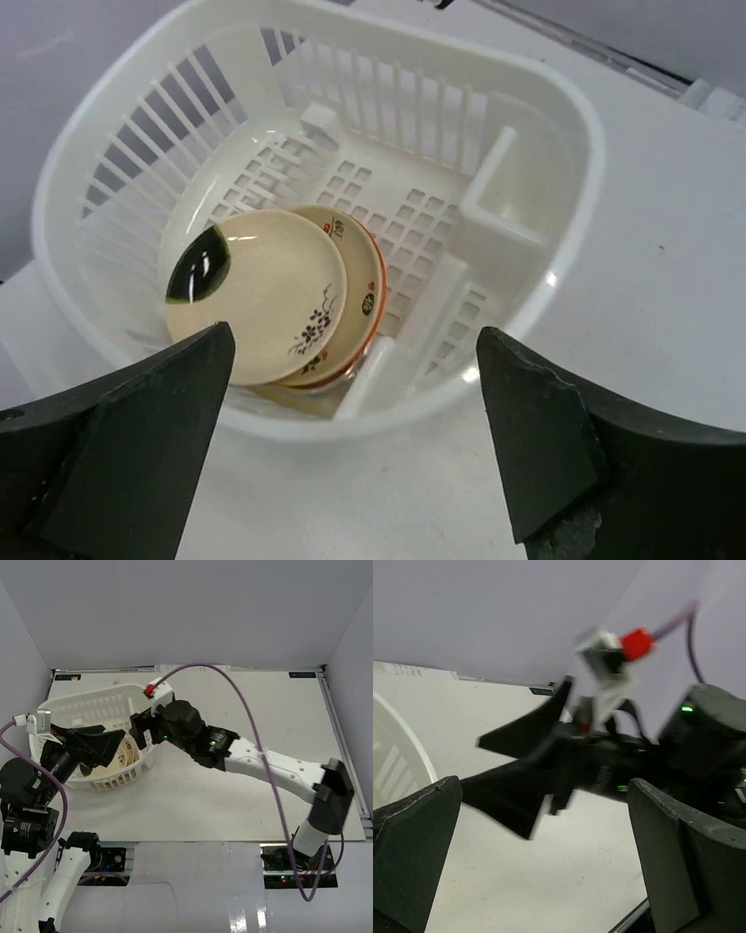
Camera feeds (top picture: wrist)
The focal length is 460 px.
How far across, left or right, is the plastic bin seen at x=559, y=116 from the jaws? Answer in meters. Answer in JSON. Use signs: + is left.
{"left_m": -0.140}
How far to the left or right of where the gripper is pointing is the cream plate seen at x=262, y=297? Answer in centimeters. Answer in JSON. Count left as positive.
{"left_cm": 8.7}
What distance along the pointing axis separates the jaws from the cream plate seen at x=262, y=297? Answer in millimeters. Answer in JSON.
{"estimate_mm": 151}
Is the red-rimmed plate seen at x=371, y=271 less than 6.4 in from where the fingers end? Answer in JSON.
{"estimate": false}
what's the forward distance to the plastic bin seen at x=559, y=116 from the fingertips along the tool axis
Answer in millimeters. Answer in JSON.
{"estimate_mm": 222}
